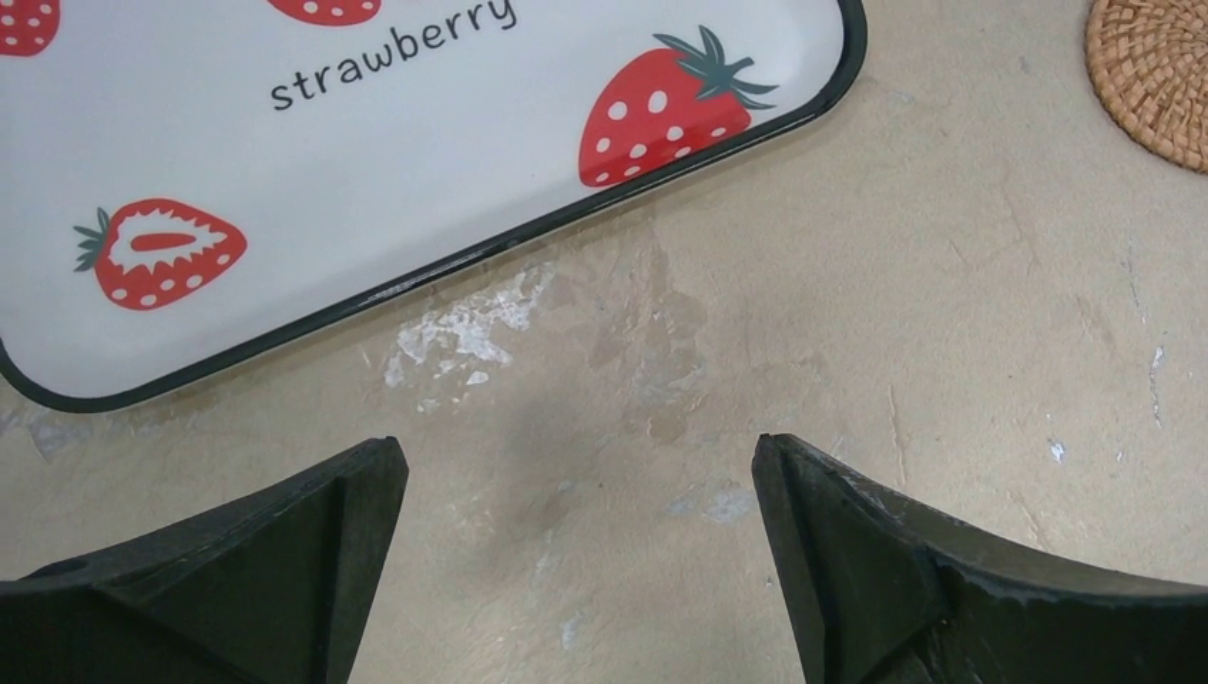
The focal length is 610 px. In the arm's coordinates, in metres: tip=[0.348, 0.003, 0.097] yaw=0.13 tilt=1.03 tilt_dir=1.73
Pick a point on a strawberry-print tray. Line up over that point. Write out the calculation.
Strawberry-print tray: at (278, 156)
Going straight down, the gripper lands at: (602, 459)
Error right in the picture ≈ -0.134 m
Error up in the picture ≈ 0.120 m
Picture right, in the arm's axes = (cos(yaw), sin(yaw)) = (cos(0.13), sin(0.13)) = (0.992, 0.130)
Picture up, in the arm's axes = (-sin(yaw), cos(yaw)) = (-0.130, 0.992)
Move = error right * picture right + error up * picture up = -0.134 * (0.992, 0.130) + 0.120 * (-0.130, 0.992) = (-0.149, 0.102) m
Goal = tip + move = (0.348, 0.003) + (-0.149, 0.102) = (0.199, 0.105) m
Length of the move = sqrt((-0.149)^2 + 0.102^2) = 0.181 m
Lined up already (within 0.02 m)? 0.181 >= 0.02, so no
